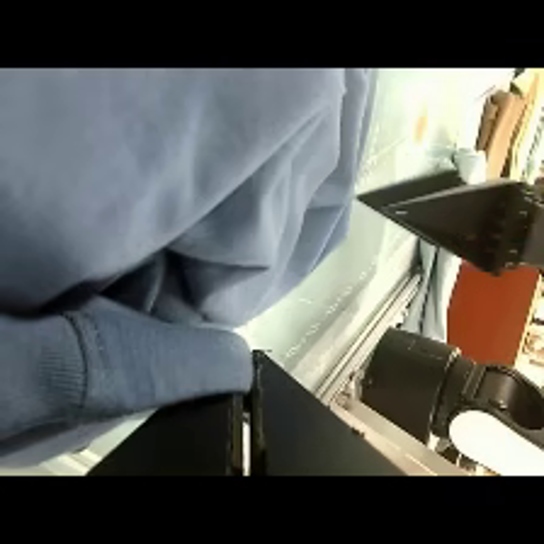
- the spot at column 375, row 214 ↔ the spot at column 316, row 331 distance (millimetres): 126
- the spot at column 326, row 312 camera depth (millimetres): 484
- depth of the spot at column 406, row 110 (millimetres): 522
- depth of the spot at column 316, row 331 (millimetres): 478
- the spot at column 302, row 348 distance from viewpoint (millimetres): 458
- measured depth of the spot at column 370, row 161 (millimetres): 476
- estimated depth of the spot at column 387, row 139 (millimetres): 498
- lens-to-spot at column 375, row 214 distance (millimetres): 525
